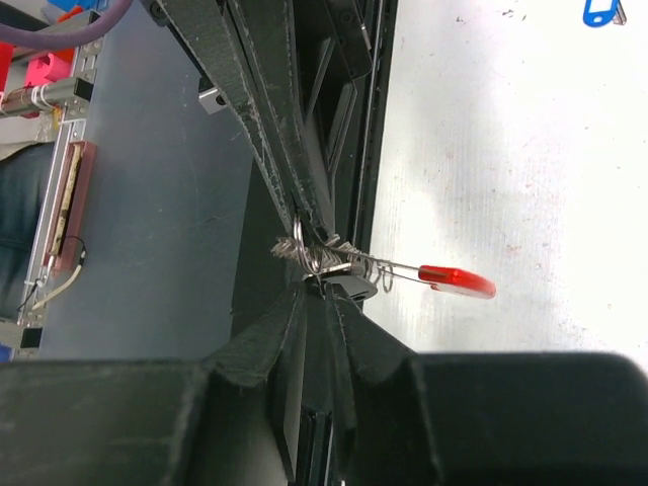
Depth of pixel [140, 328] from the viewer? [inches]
20 inches.

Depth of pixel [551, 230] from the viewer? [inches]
12 inches.

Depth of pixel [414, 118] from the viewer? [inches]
15 inches.

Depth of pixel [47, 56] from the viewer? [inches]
29 inches.

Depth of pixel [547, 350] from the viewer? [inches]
12 inches.

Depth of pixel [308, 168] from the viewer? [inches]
5 inches.

